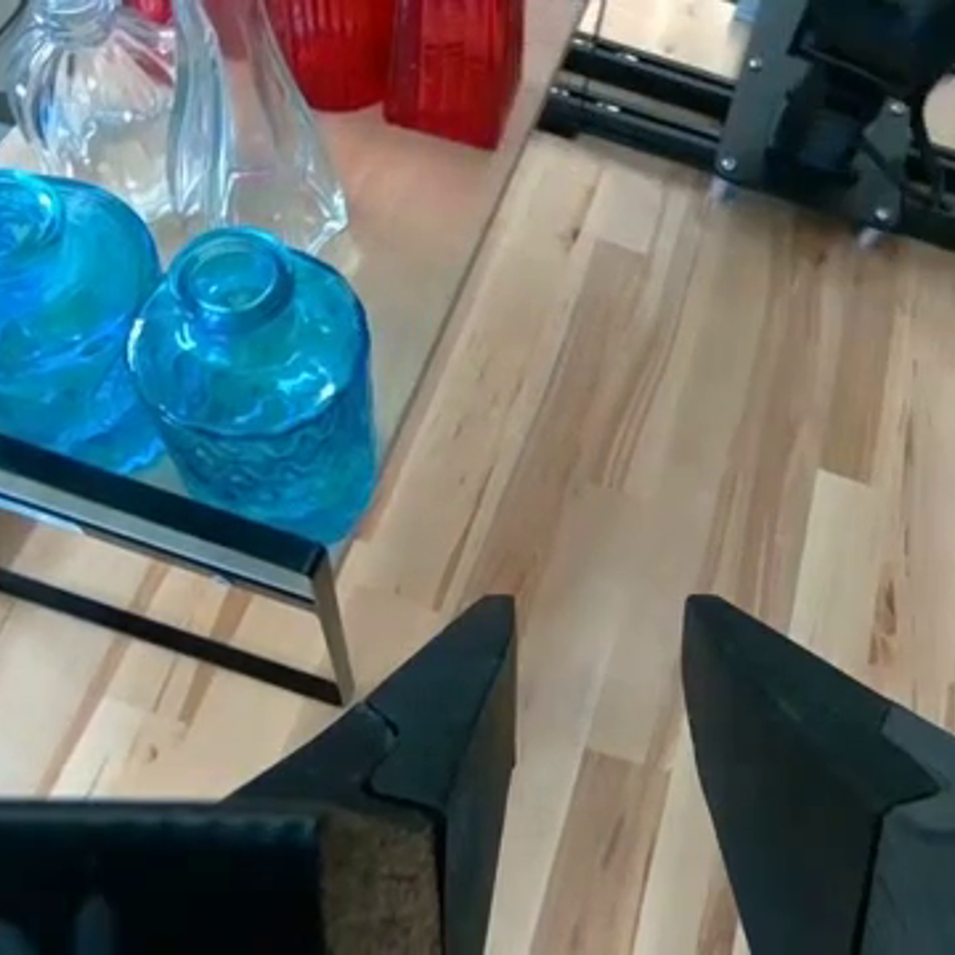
the blue vase at pixel 248,348 grip opening - 6.5 cm
more distant: the ribbed red vase at pixel 343,62 or the blue vase at pixel 248,348 - The ribbed red vase
dist the blue vase at pixel 248,348 to the ribbed red vase at pixel 343,62 - 20.8 cm
